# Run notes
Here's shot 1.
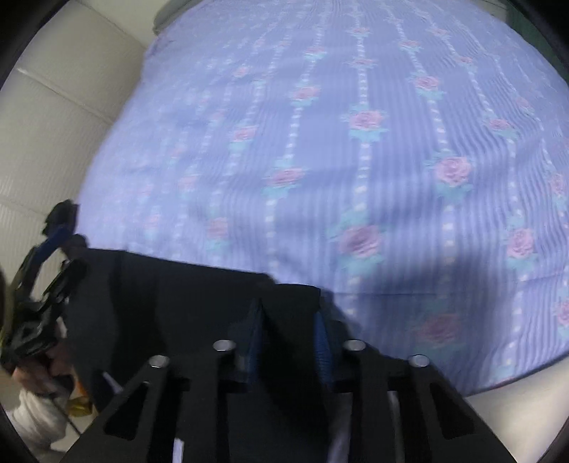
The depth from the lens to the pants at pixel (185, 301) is 15.1 cm.
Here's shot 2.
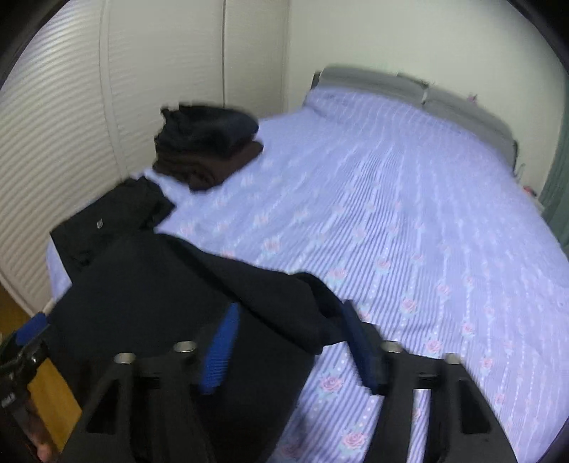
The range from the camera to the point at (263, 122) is 83.9 cm.
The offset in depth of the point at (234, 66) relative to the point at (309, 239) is 89.1 cm.
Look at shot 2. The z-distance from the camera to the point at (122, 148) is 81.5 cm.
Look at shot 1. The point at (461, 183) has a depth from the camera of 9.9 cm.
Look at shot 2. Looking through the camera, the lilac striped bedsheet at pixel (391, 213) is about 38.1 cm away.
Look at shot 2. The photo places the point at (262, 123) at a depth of 81.1 cm.
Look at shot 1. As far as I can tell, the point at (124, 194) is 28.2 cm from the camera.
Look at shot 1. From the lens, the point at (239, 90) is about 22.3 cm away.
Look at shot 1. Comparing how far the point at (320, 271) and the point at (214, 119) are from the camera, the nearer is the point at (320, 271).
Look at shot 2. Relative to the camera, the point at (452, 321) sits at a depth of 22.5 cm.
